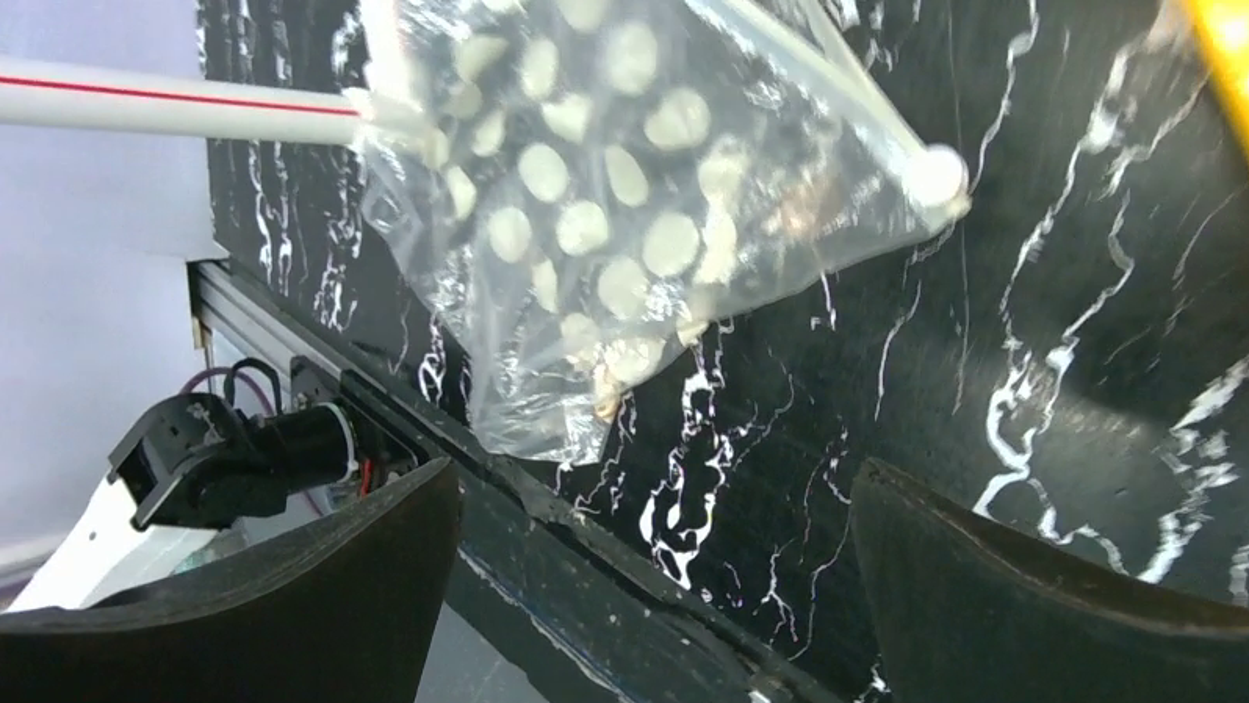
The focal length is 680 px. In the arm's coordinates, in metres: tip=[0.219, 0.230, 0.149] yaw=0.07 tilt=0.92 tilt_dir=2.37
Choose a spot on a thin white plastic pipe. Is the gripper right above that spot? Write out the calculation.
Thin white plastic pipe: pixel (55, 94)
Spot straight below the gripper: (887, 360)
Error right in the image ≈ -0.270 m
Error up in the image ≈ 0.100 m
Image right, in the arm's axes = (cos(yaw), sin(yaw)) = (cos(0.07), sin(0.07)) = (0.998, 0.070)
Image up, in the arm's axes = (-sin(yaw), cos(yaw)) = (-0.070, 0.998)
Move = error right * image right + error up * image up = -0.270 * (0.998, 0.070) + 0.100 * (-0.070, 0.998) = (-0.276, 0.081) m
New position = tip + move = (0.219, 0.230) + (-0.276, 0.081) = (-0.057, 0.311) m
Length of the move = sqrt((-0.276)^2 + 0.081^2) = 0.288 m
Lined up (within 0.02 m)? 0.288 >= 0.02, so no
